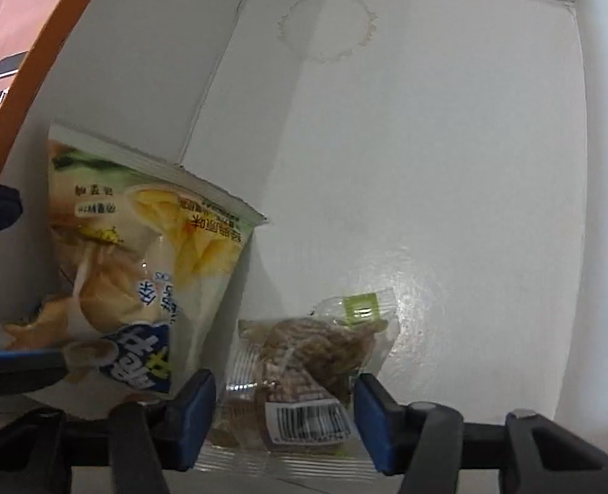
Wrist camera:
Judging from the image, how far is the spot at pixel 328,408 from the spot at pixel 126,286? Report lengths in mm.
approx 84 millimetres

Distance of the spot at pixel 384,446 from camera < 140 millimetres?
yes

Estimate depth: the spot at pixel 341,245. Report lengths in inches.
8.4 inches, roughly.

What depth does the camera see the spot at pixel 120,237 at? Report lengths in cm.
The camera is 16.2 centimetres from the spot at pixel 120,237.

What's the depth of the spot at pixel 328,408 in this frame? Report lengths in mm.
Somewhere near 134 millimetres.

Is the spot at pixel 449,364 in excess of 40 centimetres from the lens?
no

